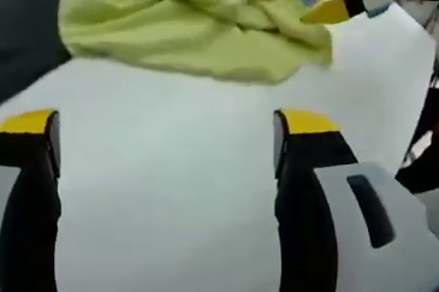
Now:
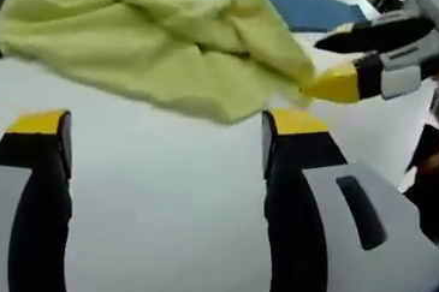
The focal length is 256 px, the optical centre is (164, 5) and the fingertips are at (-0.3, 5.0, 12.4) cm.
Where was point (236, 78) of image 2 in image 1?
[273, 49]
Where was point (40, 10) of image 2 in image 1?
[100, 11]
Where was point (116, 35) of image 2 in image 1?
[172, 25]
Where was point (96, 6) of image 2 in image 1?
[146, 5]
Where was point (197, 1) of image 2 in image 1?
out of view
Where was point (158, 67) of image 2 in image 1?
[212, 47]
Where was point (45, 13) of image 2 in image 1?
[105, 14]
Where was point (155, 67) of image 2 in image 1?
[211, 47]
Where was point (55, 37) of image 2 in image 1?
[120, 34]
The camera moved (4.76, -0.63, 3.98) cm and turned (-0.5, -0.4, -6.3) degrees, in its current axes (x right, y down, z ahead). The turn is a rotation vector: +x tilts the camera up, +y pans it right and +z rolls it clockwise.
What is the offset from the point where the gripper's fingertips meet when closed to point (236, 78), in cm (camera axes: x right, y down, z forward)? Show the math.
Match in image 1: (273, 49)
Lens distortion: too large to triangulate
Depth by eye ≈ 20.7 cm
Right of the camera ≈ 6.2 cm
Down from the camera ≈ 6.2 cm
From the fingertips = (right, down, depth) - fingertips = (6.2, 6.2, 20.7) - (-0.3, 5.0, 12.4) = (6.5, 1.2, 8.3) cm
Between the fingers? no
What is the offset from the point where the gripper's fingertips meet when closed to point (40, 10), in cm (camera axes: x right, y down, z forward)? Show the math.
Match in image 1: (100, 11)
Lens distortion: too large to triangulate
Depth by eye ≈ 20.4 cm
Right of the camera ≈ -10.8 cm
Down from the camera ≈ 0.4 cm
From the fingertips = (right, down, depth) - fingertips = (-10.8, 0.4, 20.4) - (-0.3, 5.0, 12.4) = (-10.5, -4.6, 8.0) cm
Between the fingers? no
